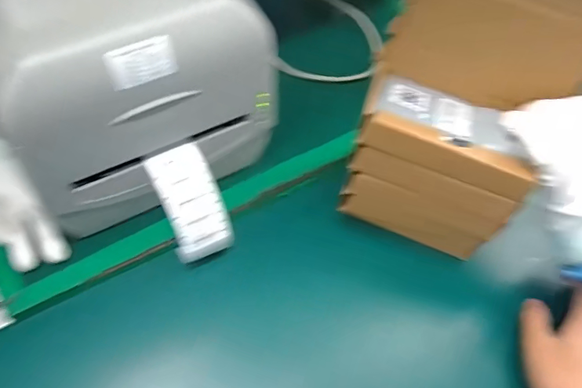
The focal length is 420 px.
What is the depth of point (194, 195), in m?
0.350
